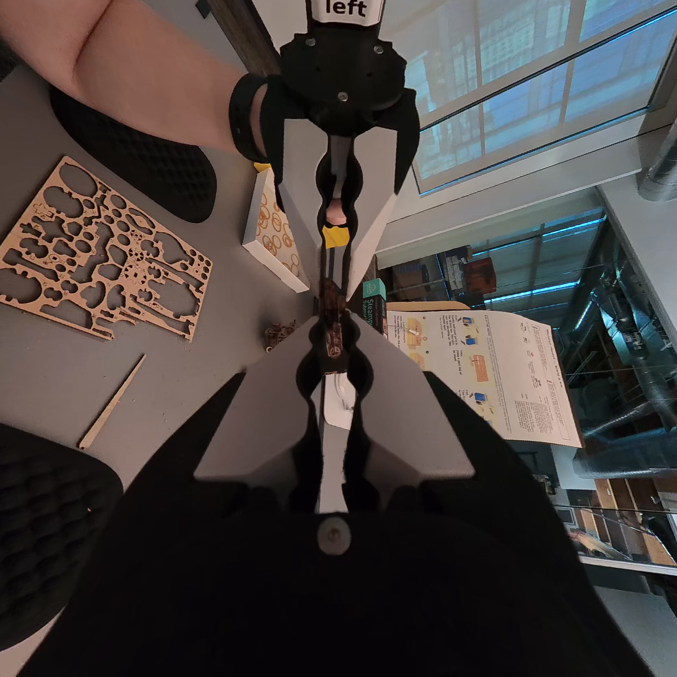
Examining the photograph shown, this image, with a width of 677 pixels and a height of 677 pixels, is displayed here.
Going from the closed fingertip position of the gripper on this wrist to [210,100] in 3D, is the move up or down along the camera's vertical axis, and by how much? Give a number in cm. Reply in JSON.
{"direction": "up", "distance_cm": 19.7}

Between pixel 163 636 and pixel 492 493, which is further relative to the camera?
pixel 492 493

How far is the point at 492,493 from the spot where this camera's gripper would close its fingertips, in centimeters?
10.9

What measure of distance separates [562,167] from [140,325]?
398.9 cm

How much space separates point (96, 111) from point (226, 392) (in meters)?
0.385

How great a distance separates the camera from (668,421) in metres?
3.144

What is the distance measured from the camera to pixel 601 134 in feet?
8.803

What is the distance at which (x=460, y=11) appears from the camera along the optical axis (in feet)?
6.777

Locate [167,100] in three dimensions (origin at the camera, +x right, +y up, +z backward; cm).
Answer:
(-15.3, 21.4, -25.5)

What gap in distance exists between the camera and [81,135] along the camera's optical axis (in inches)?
11.49

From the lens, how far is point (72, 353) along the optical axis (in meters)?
0.266

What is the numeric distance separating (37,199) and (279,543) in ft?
1.228

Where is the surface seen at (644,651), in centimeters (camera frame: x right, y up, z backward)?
(285.0, -291.6, -264.3)

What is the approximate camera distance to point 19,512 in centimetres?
20.9

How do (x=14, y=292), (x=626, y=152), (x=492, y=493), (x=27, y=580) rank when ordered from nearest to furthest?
(x=492, y=493) → (x=27, y=580) → (x=14, y=292) → (x=626, y=152)

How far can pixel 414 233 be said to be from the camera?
3.471 meters

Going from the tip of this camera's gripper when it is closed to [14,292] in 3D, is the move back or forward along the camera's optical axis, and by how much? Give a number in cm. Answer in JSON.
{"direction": "forward", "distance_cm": 8.6}

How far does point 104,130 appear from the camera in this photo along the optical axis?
30.2 cm

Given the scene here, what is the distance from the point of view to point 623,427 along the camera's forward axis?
4.442m

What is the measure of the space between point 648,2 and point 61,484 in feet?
12.749

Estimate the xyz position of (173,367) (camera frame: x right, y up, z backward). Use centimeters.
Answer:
(-20.4, -3.5, -35.1)

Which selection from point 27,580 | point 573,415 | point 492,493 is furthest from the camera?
point 573,415

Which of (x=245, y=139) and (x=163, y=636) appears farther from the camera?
(x=245, y=139)

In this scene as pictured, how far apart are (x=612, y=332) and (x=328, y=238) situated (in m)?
4.835

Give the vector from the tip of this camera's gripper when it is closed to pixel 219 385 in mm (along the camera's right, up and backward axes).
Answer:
(-169, -81, -253)

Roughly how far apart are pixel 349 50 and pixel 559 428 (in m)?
0.690

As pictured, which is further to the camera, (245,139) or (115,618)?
(245,139)
